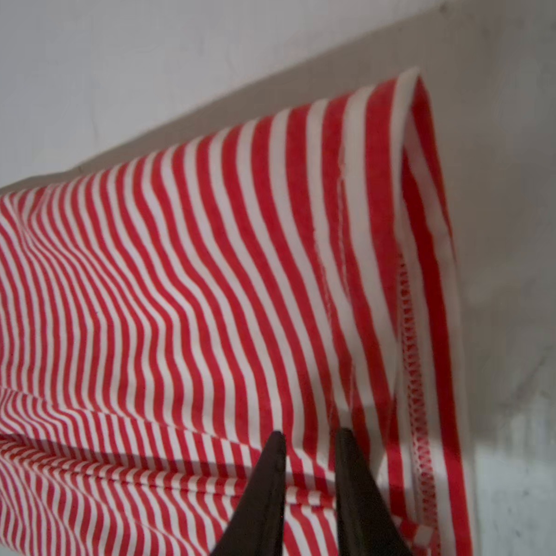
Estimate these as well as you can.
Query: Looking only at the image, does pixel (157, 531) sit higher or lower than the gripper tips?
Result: lower
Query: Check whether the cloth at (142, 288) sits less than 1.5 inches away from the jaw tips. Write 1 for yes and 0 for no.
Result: 0
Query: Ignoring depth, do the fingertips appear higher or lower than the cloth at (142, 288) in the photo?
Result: lower
